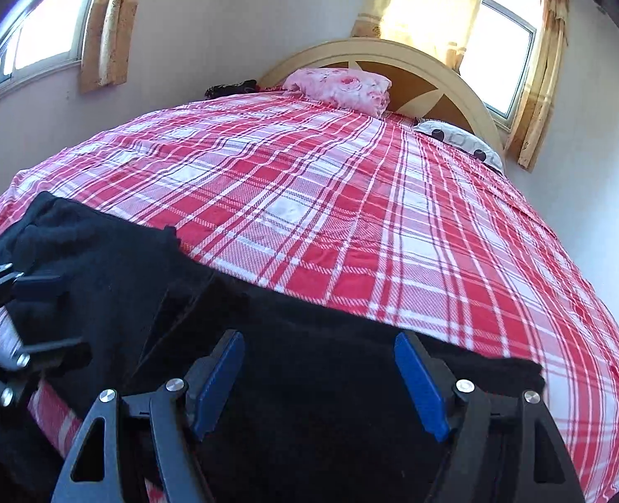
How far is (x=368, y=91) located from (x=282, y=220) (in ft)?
3.81

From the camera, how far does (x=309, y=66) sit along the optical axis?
4.823ft

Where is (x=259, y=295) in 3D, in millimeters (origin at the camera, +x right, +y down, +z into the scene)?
(-36, 31, 179)

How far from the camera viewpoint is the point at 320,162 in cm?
43.2

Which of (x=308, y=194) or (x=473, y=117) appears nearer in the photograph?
(x=308, y=194)

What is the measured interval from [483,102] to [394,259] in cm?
196.0

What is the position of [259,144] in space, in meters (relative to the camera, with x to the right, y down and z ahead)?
(-0.091, -0.197, 0.432)

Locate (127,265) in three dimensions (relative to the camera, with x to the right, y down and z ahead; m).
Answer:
(-0.147, 0.009, 0.168)

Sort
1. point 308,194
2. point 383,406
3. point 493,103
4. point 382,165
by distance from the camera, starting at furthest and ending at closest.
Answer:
point 493,103 → point 382,165 → point 308,194 → point 383,406

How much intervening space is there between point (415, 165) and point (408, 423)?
2.049 feet

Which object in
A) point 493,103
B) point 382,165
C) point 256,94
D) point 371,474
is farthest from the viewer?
point 493,103

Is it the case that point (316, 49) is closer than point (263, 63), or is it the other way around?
point (316, 49)

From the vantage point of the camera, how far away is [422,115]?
1448 millimetres

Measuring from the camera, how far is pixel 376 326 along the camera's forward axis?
0.524 ft

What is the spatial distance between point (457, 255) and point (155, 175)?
1.413ft

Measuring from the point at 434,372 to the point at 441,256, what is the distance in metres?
0.22

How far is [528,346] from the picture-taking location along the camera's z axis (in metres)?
0.16

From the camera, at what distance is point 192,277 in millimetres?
173

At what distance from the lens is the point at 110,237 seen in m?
0.18

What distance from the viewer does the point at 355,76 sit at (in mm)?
1116

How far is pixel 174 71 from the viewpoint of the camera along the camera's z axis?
128.9 cm

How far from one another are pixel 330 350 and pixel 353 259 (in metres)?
0.12
